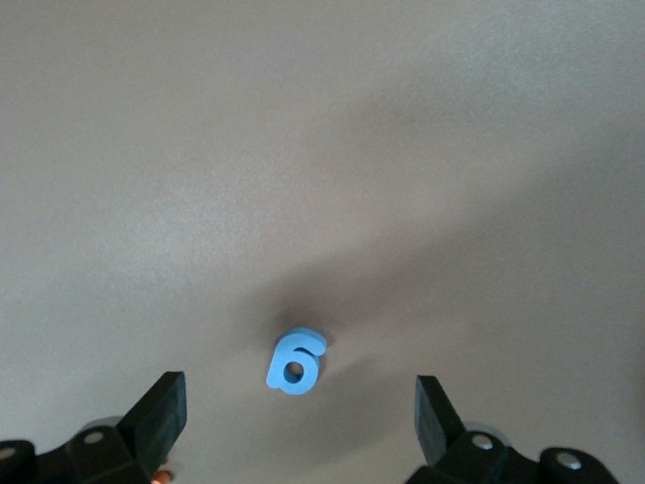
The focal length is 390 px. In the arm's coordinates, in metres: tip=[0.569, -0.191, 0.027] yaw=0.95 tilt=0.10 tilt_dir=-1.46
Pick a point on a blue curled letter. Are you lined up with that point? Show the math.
Blue curled letter: pixel (300, 345)
Spot straight below the gripper: (308, 365)
Offset right in the picture ≈ -0.004 m
Offset up in the picture ≈ 0.011 m
Picture right, in the arm's axes = (cos(yaw), sin(yaw)) = (cos(0.95), sin(0.95)) = (0.582, 0.813)
Picture up, in the arm's axes = (-sin(yaw), cos(yaw)) = (-0.813, 0.582)
Move = offset right * picture right + offset up * picture up = -0.004 * (0.582, 0.813) + 0.011 * (-0.813, 0.582) = (-0.011, 0.003) m
New position = tip + move = (0.569, -0.191) + (-0.011, 0.003) = (0.558, -0.188) m
Length of the move = sqrt((-0.011)^2 + 0.003^2) = 0.011 m
Lined up (within 0.02 m)? 0.011 < 0.02, so yes
